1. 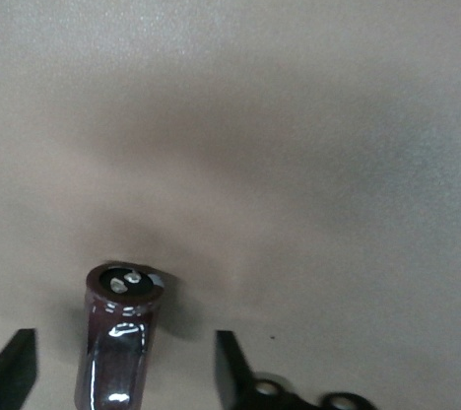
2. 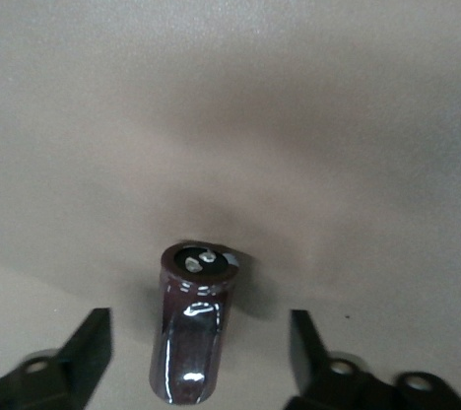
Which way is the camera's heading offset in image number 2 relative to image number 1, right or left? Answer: left
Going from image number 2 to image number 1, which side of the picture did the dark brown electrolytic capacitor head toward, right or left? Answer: left
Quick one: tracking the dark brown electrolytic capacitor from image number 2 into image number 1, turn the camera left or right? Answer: left
